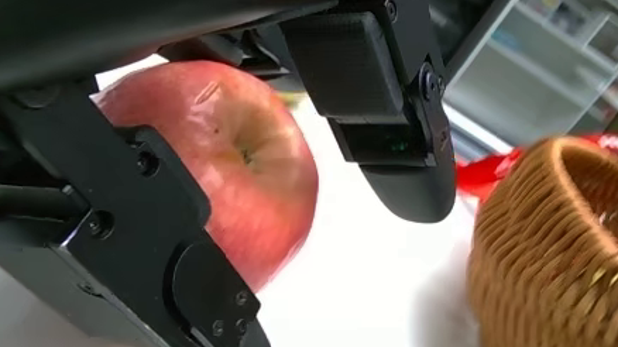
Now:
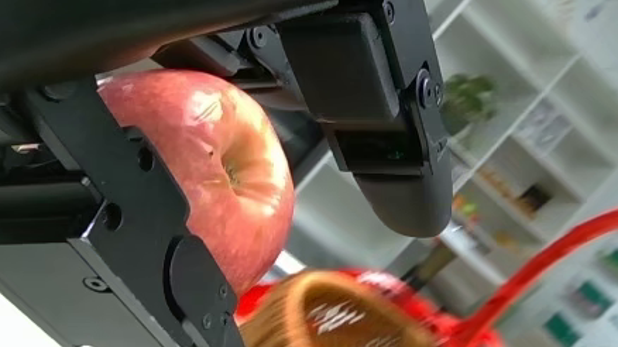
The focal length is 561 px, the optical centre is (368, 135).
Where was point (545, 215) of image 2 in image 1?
out of view
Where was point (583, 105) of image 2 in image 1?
out of view
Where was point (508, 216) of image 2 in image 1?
out of view
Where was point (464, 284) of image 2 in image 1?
out of view
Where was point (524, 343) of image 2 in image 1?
out of view
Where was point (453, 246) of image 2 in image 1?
out of view
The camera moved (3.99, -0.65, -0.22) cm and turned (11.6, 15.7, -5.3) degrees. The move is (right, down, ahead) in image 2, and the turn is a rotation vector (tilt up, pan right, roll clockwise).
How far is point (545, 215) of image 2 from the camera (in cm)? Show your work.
In image 1: out of view, so can't triangulate
Depth by eye ~ 394.6 cm
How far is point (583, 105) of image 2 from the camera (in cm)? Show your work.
In image 1: out of view, so can't triangulate
Depth by eye ~ 382.9 cm
